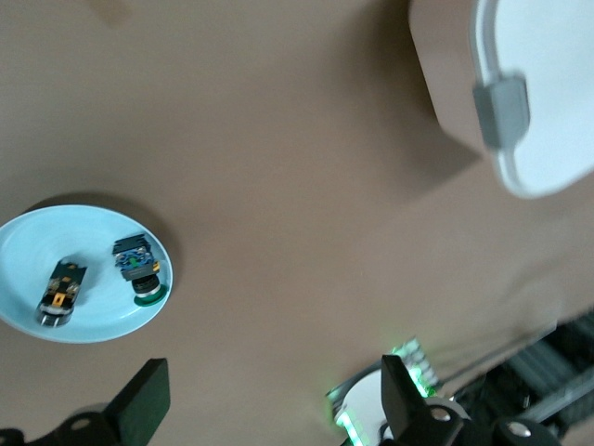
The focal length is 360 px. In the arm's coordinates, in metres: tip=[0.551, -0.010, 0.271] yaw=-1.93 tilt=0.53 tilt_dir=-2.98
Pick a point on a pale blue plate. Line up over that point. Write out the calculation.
Pale blue plate: at (79, 316)
Where the gripper would land: (218, 159)
Gap right in the picture ≈ -0.193 m
Gap up in the picture ≈ -0.177 m
Picture right, in the arm's axes = (cos(yaw), sin(yaw)) = (cos(-1.93), sin(-1.93)) = (-0.352, -0.936)
Picture up, in the arm's axes = (-sin(yaw), cos(yaw)) = (0.936, -0.352)
Move = gap right · picture right + gap up · picture up = -0.193 · (-0.352, -0.936) + (-0.177) · (0.936, -0.352) = (-0.098, 0.243) m
Target = tip + move = (0.551, -0.010) + (-0.098, 0.243) = (0.453, 0.233) m
Distance to move = √((-0.098)² + 0.243²) = 0.262 m
Lined up before the move (within 0.02 m)? 0.262 ≥ 0.02, so no
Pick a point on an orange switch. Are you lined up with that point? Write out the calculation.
Orange switch: at (58, 295)
Where the gripper would land: (218, 159)
Gap right in the picture ≈ -0.187 m
Gap up in the picture ≈ -0.113 m
Picture right, in the arm's axes = (cos(yaw), sin(yaw)) = (cos(-1.93), sin(-1.93)) = (-0.352, -0.936)
Picture up, in the arm's axes = (-sin(yaw), cos(yaw)) = (0.936, -0.352)
Move = gap right · picture right + gap up · picture up = -0.187 · (-0.352, -0.936) + (-0.113) · (0.936, -0.352) = (-0.040, 0.215) m
Target = tip + move = (0.551, -0.010) + (-0.040, 0.215) = (0.511, 0.205) m
Distance to move = √((-0.040)² + 0.215²) = 0.219 m
Lined up (within 0.02 m)? 0.219 ≥ 0.02, so no
